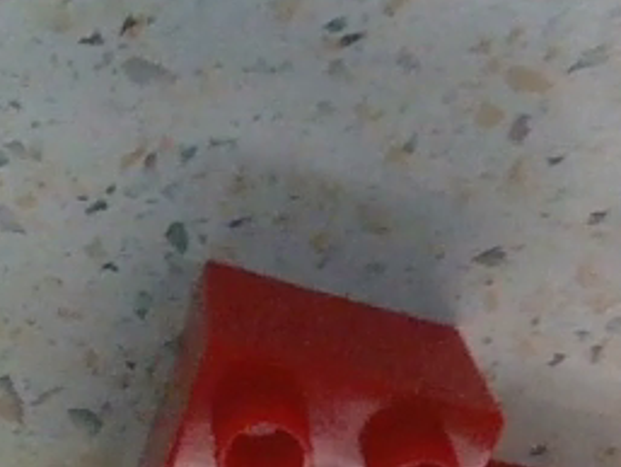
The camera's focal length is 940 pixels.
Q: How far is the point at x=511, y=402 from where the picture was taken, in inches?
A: Its depth is about 4.7 inches.
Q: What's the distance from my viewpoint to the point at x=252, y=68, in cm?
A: Around 9.8 centimeters.
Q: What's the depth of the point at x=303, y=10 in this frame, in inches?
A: Roughly 3.8 inches from the viewpoint.
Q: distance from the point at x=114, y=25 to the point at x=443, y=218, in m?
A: Just about 0.042 meters.
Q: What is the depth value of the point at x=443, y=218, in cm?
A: 10.7 centimeters or so.
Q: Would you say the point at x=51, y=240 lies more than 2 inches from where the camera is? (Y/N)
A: Y
